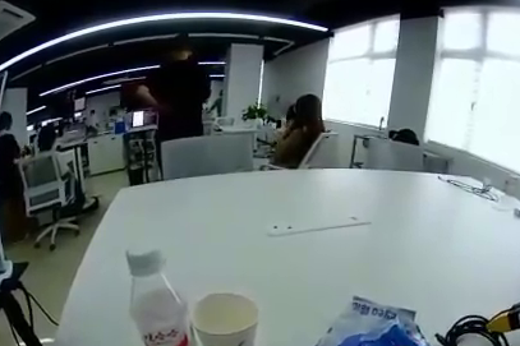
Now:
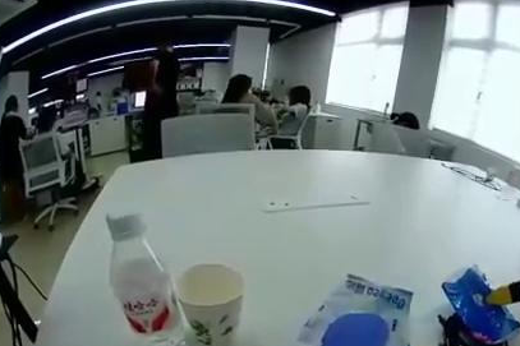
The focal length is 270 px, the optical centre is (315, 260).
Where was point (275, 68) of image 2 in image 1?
[270, 85]
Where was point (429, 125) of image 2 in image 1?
[425, 138]
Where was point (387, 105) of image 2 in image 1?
[382, 119]
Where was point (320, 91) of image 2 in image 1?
[315, 107]
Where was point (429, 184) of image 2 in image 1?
[428, 200]
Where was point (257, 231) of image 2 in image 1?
[263, 256]
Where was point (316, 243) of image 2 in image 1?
[320, 266]
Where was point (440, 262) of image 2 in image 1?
[440, 279]
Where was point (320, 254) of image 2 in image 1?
[325, 277]
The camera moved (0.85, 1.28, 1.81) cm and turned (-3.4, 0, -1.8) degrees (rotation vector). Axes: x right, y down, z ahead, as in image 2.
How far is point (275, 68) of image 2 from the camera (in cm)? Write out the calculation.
Match in image 1: (270, 85)
Lens distortion: too large to triangulate
Depth by eye ≈ 550.9 cm
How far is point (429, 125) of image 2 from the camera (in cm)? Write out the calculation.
Match in image 1: (425, 138)
Lens distortion: too large to triangulate
Depth by eye ≈ 255.5 cm
